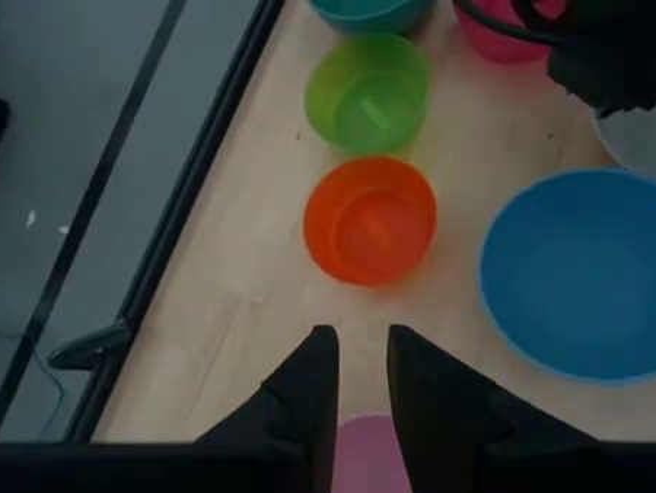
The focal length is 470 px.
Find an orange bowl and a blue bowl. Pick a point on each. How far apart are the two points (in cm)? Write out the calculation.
Orange bowl: at (371, 213), depth ~ 45.6 cm
Blue bowl: at (604, 269), depth ~ 36.4 cm
Difference in the image plane ~ 18.0 cm
Depth difference = 45.6 - 36.4 = 9.2 cm
Straight-line distance = sqrt(difference in the image plane**2 + depth difference**2) = sqrt(18.0**2 + 9.2**2) = 20.2 cm
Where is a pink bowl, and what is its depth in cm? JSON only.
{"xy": [503, 50], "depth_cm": 43.0}
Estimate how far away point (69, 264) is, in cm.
154.5
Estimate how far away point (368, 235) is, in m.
0.454
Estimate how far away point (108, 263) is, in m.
1.492
